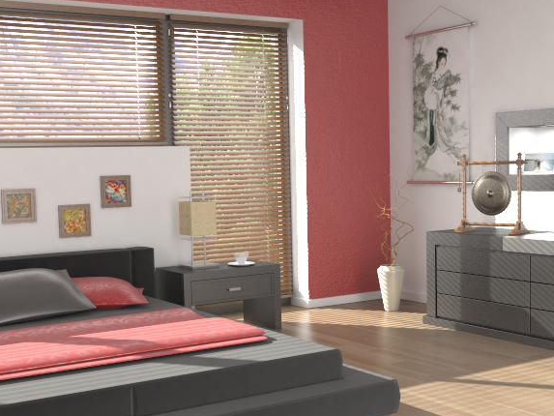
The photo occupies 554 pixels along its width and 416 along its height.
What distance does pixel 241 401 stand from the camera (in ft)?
10.4

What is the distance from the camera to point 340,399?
3298 mm

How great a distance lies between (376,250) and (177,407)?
379 cm

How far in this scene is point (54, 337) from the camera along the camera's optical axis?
3.72m

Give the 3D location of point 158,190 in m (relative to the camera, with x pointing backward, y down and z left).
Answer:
(-5.54, -0.11, 0.77)

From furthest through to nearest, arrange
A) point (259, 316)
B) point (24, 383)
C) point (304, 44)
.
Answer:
point (304, 44), point (259, 316), point (24, 383)

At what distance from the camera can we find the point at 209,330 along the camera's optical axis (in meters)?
3.67

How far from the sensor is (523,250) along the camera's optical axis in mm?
4930

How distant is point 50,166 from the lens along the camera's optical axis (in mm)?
5145

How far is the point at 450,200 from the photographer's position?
6192mm

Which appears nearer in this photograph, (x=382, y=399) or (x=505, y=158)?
(x=382, y=399)

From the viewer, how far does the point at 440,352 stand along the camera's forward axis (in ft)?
15.6

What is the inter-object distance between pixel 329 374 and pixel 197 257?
8.87ft

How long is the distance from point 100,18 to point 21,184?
1.27m

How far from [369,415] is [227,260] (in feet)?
9.50

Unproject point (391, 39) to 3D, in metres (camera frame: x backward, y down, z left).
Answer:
(-6.65, -1.29, -0.88)

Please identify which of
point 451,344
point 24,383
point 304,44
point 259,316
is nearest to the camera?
point 24,383

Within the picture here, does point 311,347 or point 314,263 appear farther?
point 314,263

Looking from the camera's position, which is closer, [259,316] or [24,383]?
[24,383]

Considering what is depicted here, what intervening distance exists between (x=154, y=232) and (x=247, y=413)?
2614 mm

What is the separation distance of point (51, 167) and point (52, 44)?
0.83 meters

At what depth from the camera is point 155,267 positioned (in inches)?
218

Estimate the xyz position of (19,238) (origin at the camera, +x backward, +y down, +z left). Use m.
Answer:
(-5.05, 0.18, 1.53)
